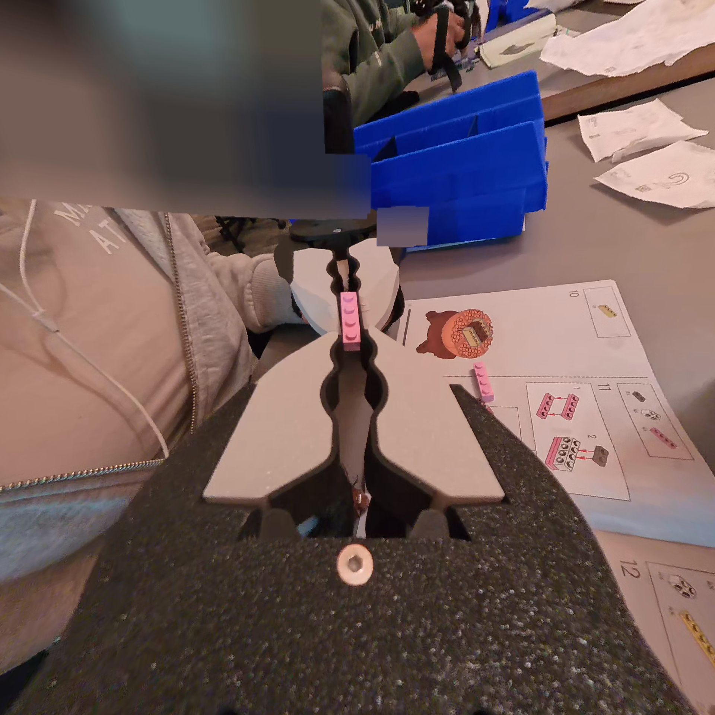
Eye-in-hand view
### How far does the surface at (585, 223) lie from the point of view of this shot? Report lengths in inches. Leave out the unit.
12.0

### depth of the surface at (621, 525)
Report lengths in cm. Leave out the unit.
14.9

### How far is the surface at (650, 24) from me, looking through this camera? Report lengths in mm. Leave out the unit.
467

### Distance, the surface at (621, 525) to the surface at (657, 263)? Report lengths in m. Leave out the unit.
0.219

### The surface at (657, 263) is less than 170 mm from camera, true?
no

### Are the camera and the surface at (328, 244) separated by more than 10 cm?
yes

